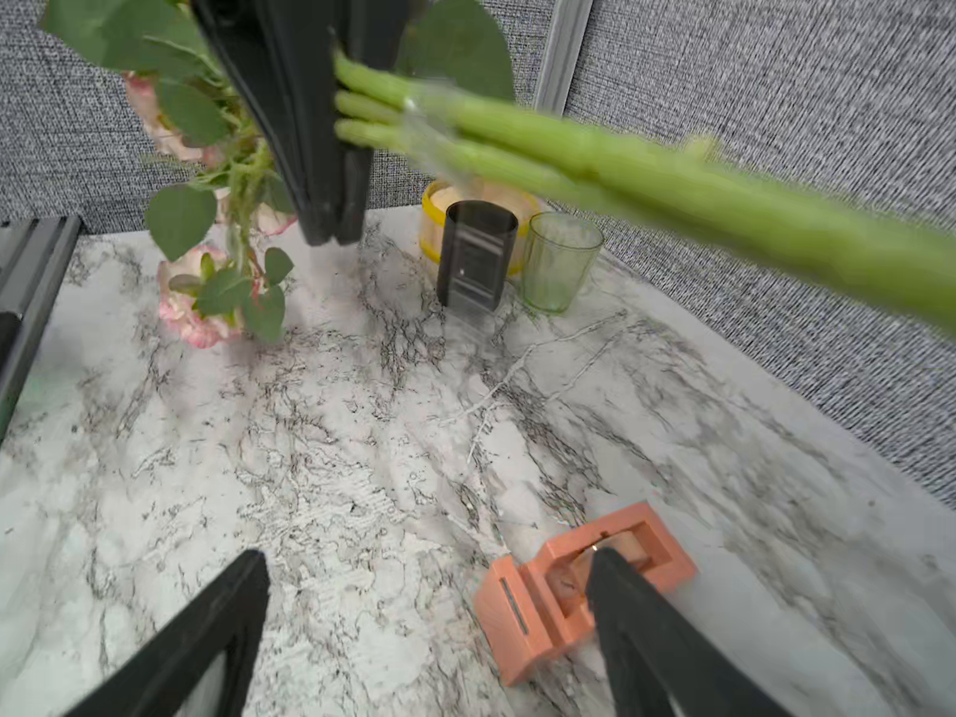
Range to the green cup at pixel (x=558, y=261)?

44.6cm

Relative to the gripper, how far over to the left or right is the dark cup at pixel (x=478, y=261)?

4.6cm right

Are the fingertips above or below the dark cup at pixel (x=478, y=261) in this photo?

below

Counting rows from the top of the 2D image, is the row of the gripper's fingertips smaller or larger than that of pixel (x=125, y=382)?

larger

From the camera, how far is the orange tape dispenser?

20.7cm

